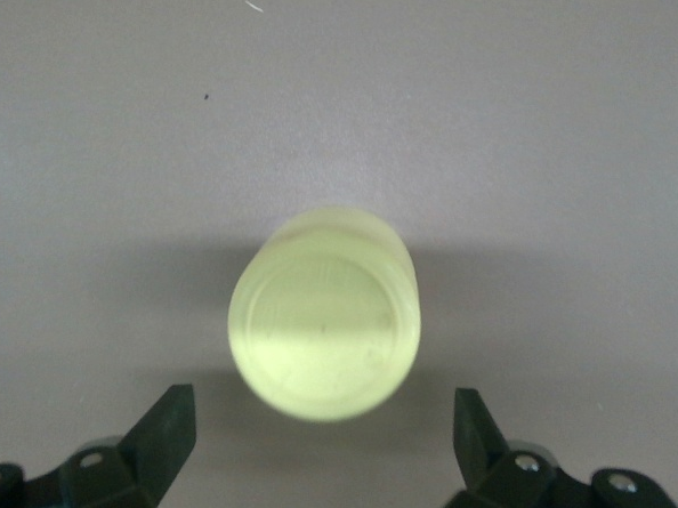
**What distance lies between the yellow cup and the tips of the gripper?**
Something like 56 millimetres.

